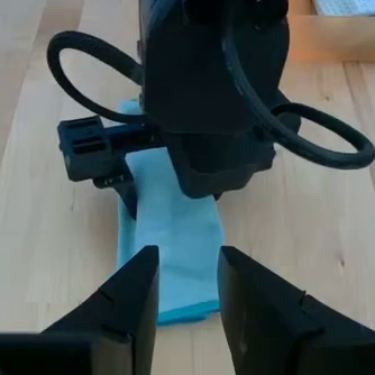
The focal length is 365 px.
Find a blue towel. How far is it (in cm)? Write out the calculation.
Location: (171, 261)
Edges: (119, 234), (224, 239)
Size in the image = √((224 - 119)² + (239 - 234)²) = 105 px
Actual size ≈ 9.0 cm
Distance = focal length · actual size / size in the image = 365 · 9.0 / 105 = 31.3 cm
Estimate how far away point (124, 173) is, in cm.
27.2
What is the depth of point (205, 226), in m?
0.309
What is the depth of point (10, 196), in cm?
33.3
